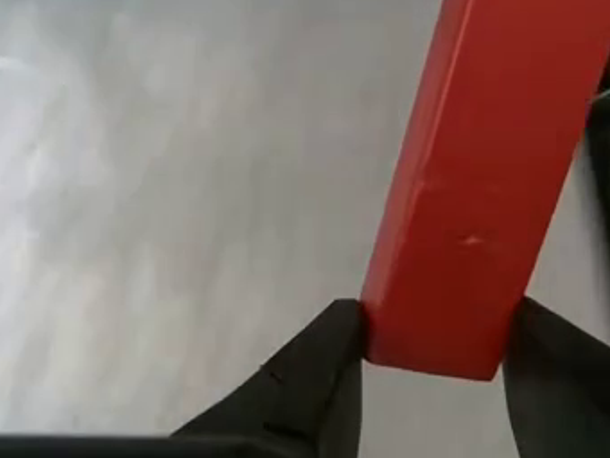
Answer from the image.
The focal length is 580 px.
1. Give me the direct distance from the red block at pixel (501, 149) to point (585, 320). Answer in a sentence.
A string stretched from the red block at pixel (501, 149) to point (585, 320) would measure 17.7 cm.
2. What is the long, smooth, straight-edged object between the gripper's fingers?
A red block
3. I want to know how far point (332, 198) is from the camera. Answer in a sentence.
Along the camera's viewing axis, point (332, 198) is 21.1 cm out.
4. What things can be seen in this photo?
A red block, two black gripper fingers, a pale grey surface and part of a dark object at the right edge are in view.
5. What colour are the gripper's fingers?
The gripper's fingers are black.
